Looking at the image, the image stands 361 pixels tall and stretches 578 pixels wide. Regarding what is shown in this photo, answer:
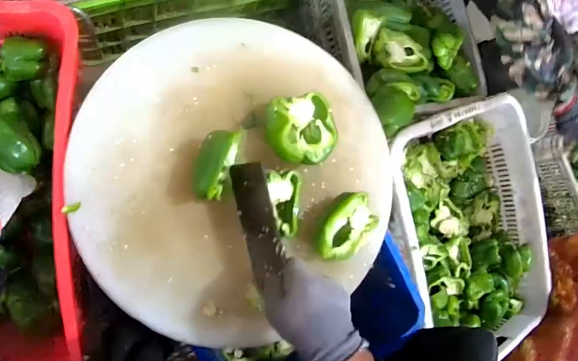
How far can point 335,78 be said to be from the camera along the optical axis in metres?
0.551

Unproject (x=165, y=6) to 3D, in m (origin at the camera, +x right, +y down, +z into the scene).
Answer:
(-0.219, -0.301, 0.573)

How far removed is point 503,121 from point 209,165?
2.299 feet

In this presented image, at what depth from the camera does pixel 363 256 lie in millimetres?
555

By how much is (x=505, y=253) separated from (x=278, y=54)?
2.508ft

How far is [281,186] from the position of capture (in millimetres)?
488

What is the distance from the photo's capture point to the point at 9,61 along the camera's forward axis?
0.459m

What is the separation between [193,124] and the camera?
18.95 inches

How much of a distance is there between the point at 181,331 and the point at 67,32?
0.441m

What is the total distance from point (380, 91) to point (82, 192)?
48.5 cm

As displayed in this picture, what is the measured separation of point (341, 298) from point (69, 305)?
0.349 meters

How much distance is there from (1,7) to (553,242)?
1395mm

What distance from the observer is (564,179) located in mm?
864

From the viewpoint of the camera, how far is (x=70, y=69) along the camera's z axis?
1.390ft

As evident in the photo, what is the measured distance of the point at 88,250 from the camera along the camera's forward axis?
1.383 feet

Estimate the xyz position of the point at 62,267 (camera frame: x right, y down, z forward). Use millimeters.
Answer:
(-293, 133, 420)

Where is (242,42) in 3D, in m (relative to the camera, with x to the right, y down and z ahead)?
(-0.068, -0.203, 0.516)

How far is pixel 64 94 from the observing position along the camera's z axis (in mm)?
423
